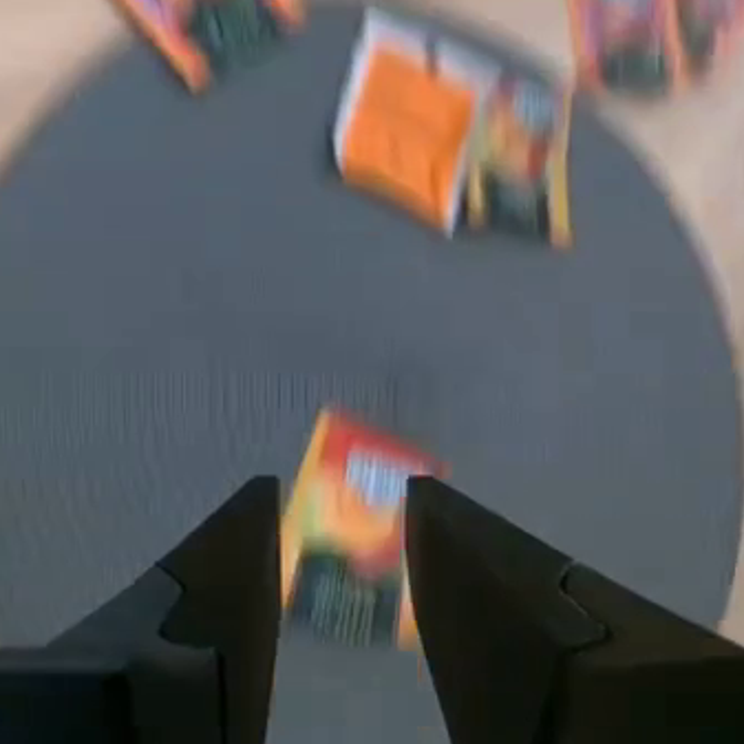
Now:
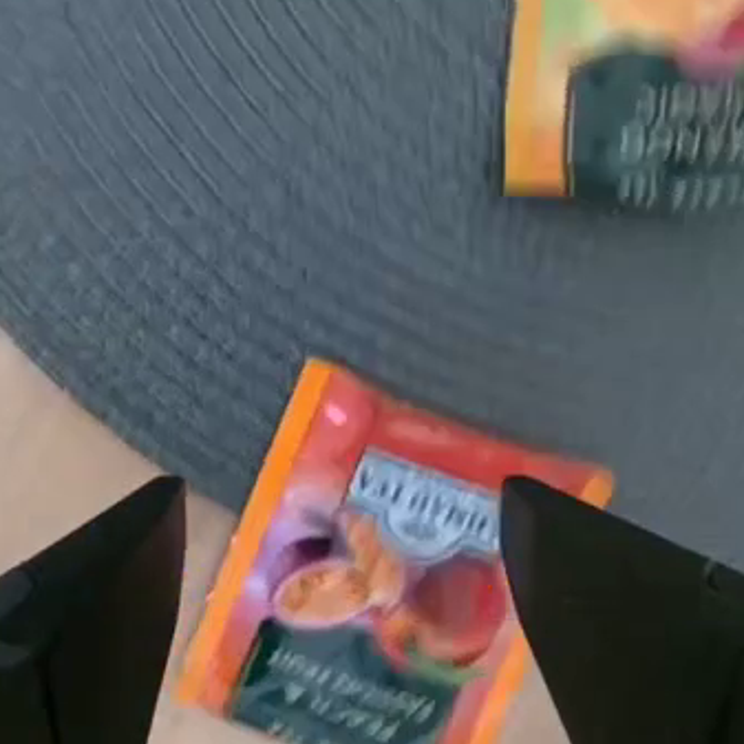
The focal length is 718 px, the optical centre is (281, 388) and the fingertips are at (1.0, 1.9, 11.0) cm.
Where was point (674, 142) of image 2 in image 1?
[340, 608]
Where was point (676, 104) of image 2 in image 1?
[343, 591]
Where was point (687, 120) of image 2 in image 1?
[346, 599]
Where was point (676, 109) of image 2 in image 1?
[342, 593]
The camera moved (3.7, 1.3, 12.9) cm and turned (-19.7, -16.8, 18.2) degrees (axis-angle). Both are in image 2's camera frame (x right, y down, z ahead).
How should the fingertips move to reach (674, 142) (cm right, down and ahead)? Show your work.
Same point in image 1: (340, 608)
Lens distortion: small
Without the rotation = (340, 608) rotated by (19.7, 16.8, -18.2) degrees = (586, 299)
Parallax in y = 299 - 142 = 157 px
Pixels from centre = 299 - 388 = -89 px
Depth = (focal length * move down - pixels from centre * move ahead) / parallax = (718 * 1.3 - (-89) * 12.9) / 157 = (933.4 - (-1148.1)) / 157 = 2081.5 / 157 = 13.3 cm
Right of the camera = (x - centre x) * depth / focal length = (674 - 281) * 13.3 / 718 = 7.3 cm
Down from the camera = (y - centre y) * depth / focal length = (142 - 388) * 13.3 / 718 = -4.6 cm
Offset = (right, down, depth) - fingertips = (7.3, -4.6, 13.3) - (1.0, 1.9, 11.0) = (6.3, -6.5, 2.3) cm
Between the fingers? no
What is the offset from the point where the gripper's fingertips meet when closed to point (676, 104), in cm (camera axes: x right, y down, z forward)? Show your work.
Same point in image 1: (343, 591)
Lens distortion: small
Without the rotation = (343, 591) rotated by (19.7, 16.8, -18.2) degrees = (585, 281)
Parallax in y = 281 - 104 = 177 px
Pixels from centre = 281 - 388 = -107 px
Depth = (focal length * move down - pixels from centre * move ahead) / parallax = (718 * 1.3 - (-107) * 12.9) / 177 = (933.4 - (-1380.3)) / 177 = 2313.7 / 177 = 13.1 cm
Right of the camera = (x - centre x) * depth / focal length = (676 - 281) * 13.1 / 718 = 7.2 cm
Down from the camera = (y - centre y) * depth / focal length = (104 - 388) * 13.1 / 718 = -5.2 cm
Offset = (right, down, depth) - fingertips = (7.2, -5.2, 13.1) - (1.0, 1.9, 11.0) = (6.2, -7.1, 2.1) cm
Between the fingers? no
